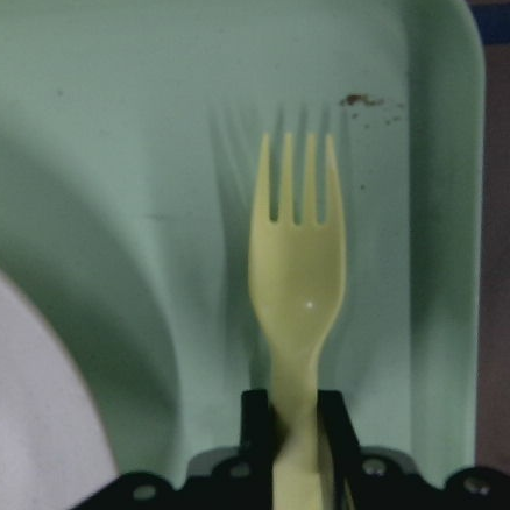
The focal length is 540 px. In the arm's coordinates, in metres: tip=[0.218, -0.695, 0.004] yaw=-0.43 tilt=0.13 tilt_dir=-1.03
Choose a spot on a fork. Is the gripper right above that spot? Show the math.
Fork: at (297, 259)
Spot straight below the gripper: (291, 427)
Error right in the image: about 0.001 m
Error up in the image: about 0.052 m
Image right, in the arm's axes = (cos(yaw), sin(yaw)) = (cos(-0.43), sin(-0.43)) = (0.909, -0.417)
Image up, in the arm's axes = (-sin(yaw), cos(yaw)) = (0.417, 0.909)
Move = error right * image right + error up * image up = 0.001 * (0.909, -0.417) + 0.052 * (0.417, 0.909) = (0.023, 0.047) m
Target = tip + move = (0.218, -0.695) + (0.023, 0.047) = (0.241, -0.648) m
Length of the move = sqrt(0.023^2 + 0.047^2) = 0.052 m
Lined up (within 0.02 m)? 0.052 >= 0.02, so no
